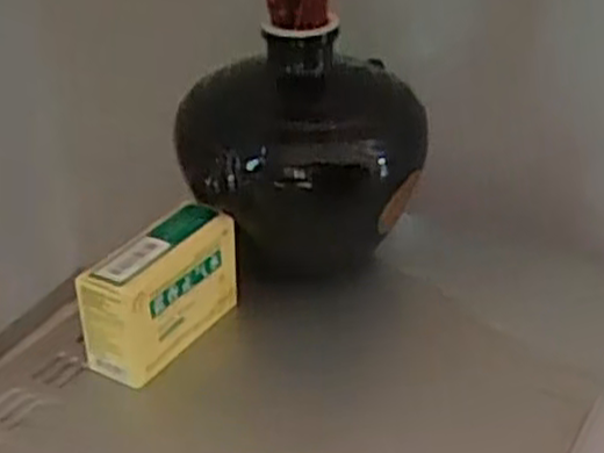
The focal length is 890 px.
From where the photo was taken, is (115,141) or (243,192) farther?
(115,141)

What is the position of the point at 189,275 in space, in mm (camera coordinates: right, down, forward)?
(-68, 30, 539)

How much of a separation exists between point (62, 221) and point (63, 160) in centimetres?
13.3

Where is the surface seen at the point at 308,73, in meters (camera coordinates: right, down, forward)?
(0.004, -0.094, 0.553)

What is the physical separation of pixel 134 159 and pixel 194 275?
49.3 centimetres

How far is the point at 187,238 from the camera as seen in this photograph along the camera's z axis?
0.54m

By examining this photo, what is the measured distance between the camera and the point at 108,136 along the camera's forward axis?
968 mm

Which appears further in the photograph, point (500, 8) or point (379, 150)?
point (500, 8)

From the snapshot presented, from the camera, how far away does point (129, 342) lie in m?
0.51

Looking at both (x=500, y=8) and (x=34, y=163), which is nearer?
(x=500, y=8)

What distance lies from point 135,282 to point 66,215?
66.9 cm

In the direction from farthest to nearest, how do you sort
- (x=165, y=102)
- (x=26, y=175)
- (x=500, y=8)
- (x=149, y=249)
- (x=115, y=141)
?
(x=26, y=175) → (x=115, y=141) → (x=165, y=102) → (x=500, y=8) → (x=149, y=249)

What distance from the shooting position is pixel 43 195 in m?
1.10

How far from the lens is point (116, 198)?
1.09m

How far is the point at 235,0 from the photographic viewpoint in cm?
64.9

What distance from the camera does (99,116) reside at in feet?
3.07

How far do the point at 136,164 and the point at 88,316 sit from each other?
52.2 cm

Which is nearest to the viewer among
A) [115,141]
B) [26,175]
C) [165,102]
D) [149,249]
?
[149,249]

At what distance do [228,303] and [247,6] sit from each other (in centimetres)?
22.7

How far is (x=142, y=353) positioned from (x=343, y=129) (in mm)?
182

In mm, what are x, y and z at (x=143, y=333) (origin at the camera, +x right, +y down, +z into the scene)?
(-92, 62, 515)

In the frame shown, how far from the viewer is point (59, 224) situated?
3.764 ft

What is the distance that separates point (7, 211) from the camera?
44.99 inches
